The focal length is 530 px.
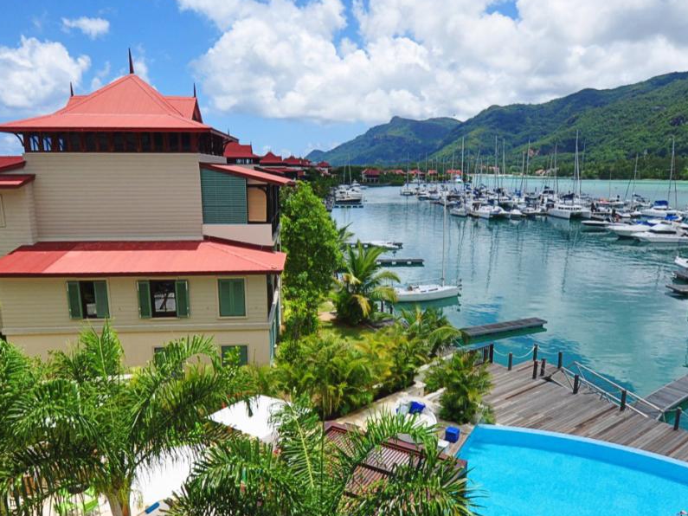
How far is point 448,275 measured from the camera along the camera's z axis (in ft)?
166

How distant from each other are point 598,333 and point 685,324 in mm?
7731

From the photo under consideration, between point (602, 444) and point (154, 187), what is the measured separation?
58.7ft

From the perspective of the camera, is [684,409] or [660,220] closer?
[684,409]

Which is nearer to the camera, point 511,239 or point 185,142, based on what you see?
point 185,142

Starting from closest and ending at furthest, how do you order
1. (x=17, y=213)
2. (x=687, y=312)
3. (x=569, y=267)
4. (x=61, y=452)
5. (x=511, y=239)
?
(x=61, y=452) < (x=17, y=213) < (x=687, y=312) < (x=569, y=267) < (x=511, y=239)

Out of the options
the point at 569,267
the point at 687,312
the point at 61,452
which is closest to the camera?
the point at 61,452

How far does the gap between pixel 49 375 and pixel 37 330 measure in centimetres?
932

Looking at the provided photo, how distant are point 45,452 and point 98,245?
13790mm

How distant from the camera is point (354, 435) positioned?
8.09 metres

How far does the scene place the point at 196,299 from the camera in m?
18.9

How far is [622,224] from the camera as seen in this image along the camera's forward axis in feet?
251

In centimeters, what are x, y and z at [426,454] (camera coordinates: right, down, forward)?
(115, 275, 731)

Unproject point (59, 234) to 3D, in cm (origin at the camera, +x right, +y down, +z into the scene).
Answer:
(-1086, -90, 2007)

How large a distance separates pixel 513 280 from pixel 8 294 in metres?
41.4

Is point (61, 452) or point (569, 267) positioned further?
point (569, 267)

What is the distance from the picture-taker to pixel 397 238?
7328 cm

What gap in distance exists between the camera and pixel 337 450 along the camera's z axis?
26.2ft

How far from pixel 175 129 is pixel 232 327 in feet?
24.6

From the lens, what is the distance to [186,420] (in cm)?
811

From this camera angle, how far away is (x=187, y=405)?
26.3 feet

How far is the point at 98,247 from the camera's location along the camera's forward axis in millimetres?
19549

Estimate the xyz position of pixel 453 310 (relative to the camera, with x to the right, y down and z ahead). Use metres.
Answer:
(8.27, 3.99, 39.94)
